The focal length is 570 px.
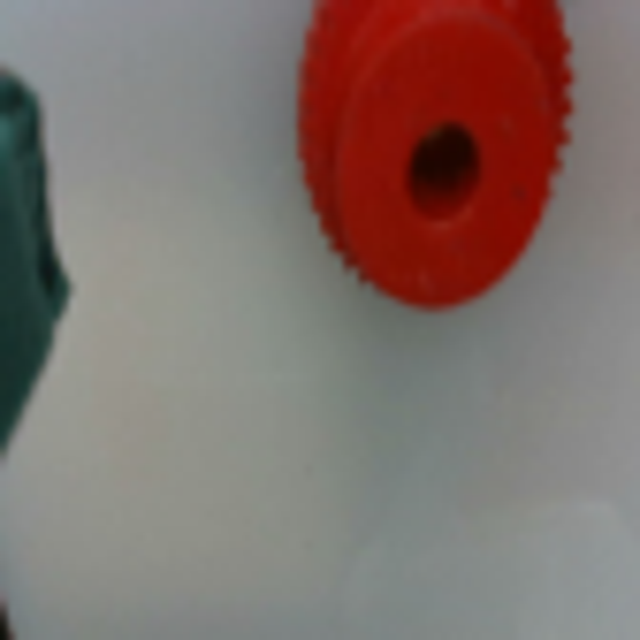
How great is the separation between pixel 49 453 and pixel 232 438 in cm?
16.3

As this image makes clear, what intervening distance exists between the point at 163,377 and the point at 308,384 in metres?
0.108

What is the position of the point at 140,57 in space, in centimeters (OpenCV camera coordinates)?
(-11.6, -17.0, 33.4)

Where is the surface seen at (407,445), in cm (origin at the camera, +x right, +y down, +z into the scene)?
(6.2, 9.0, 41.0)

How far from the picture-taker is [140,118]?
0.351m

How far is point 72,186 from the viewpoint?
0.371 m

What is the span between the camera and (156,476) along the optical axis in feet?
1.433

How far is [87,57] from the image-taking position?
336 millimetres

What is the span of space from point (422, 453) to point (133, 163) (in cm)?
29.0

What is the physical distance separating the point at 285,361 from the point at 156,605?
285 millimetres

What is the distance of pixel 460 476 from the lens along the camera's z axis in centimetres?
41.9

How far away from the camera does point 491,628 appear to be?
48.3 cm

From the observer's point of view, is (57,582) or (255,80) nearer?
(255,80)

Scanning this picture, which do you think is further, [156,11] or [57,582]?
[57,582]

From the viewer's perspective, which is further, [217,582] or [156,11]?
[217,582]

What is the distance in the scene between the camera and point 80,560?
467 millimetres

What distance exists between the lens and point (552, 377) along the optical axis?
40.3cm
